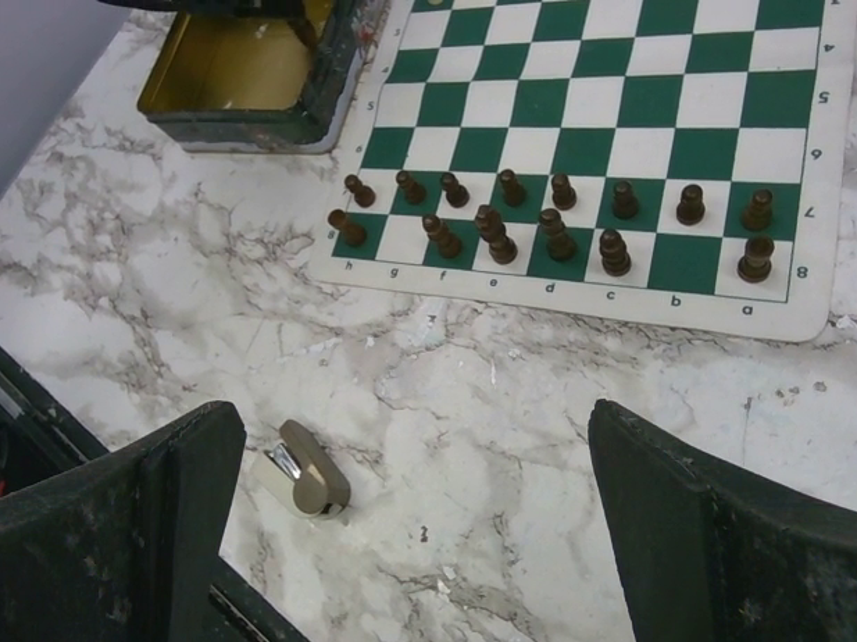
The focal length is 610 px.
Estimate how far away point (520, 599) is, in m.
0.33
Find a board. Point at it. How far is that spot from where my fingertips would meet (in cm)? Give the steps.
Where the fingertips would meet: at (412, 414), depth ≈ 14.9 cm
Board: at (657, 93), depth ≈ 39.2 cm
Forward = object depth - fingertip depth = 39.2 - 14.9 = 24.3 cm
Right of the fingertips ≈ 15.2 cm
Down from the fingertips ≈ -17.8 cm
Straight-line distance = sqrt(forward^2 + right^2 + down^2) = sqrt(24.3^2 + 15.2^2 + (-17.8)^2) = 33.7 cm
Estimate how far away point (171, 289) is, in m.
0.50
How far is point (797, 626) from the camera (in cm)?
6.4
